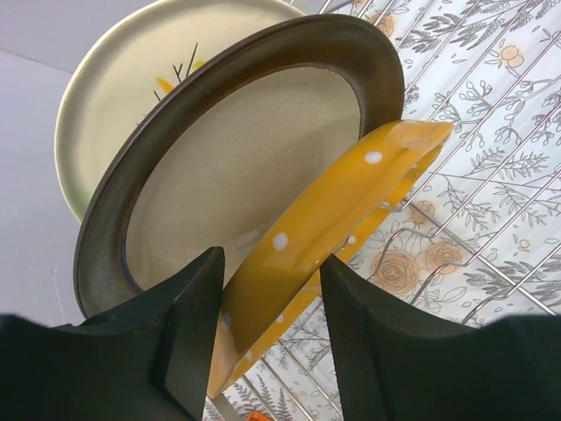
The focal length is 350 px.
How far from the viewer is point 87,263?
137mm

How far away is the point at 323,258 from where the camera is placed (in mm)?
127

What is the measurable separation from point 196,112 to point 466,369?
12.3cm

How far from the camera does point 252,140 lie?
6.96 inches

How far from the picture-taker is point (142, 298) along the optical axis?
0.089 meters

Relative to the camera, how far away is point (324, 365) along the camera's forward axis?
327 millimetres

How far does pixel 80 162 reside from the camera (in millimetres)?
205

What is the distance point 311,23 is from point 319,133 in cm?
8.4

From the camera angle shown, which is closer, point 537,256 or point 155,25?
point 155,25

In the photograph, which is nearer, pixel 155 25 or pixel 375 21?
pixel 155 25

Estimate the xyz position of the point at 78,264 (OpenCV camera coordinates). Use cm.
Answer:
(-7.6, 2.0, 13.3)

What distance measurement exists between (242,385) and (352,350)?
0.325 metres

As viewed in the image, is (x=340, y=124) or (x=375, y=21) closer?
(x=340, y=124)

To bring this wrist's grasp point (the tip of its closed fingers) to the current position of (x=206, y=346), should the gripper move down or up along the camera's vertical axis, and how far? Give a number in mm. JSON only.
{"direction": "down", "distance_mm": 24}

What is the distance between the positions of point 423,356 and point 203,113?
0.399ft

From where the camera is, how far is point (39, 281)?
0.310m

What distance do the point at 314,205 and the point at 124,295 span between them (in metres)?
0.112

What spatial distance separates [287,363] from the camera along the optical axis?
345 mm

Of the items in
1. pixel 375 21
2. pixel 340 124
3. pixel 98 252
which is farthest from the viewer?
pixel 375 21

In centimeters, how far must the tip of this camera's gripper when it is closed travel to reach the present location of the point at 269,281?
2.3

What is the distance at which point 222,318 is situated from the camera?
13.7cm

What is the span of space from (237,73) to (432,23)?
0.747 feet

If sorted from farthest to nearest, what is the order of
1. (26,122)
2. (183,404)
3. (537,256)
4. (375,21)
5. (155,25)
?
(26,122)
(375,21)
(537,256)
(155,25)
(183,404)

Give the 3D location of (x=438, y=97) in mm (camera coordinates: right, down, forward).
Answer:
(134, -94, 277)

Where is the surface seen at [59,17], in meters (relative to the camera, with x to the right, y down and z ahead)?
(-0.192, -0.175, 0.304)

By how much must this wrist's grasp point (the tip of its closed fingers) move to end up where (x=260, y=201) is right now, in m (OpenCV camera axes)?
(-0.006, -0.025, 0.059)

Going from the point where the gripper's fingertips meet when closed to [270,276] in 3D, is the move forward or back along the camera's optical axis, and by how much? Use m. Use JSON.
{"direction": "back", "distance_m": 0.021}
